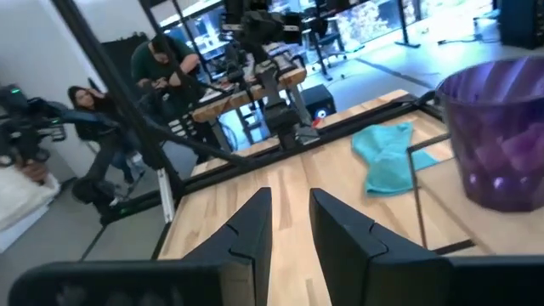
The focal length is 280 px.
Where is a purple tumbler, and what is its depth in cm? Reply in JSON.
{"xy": [501, 174], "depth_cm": 22.5}
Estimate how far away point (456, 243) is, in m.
0.39
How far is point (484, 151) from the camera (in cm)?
22.5
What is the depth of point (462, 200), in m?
0.27
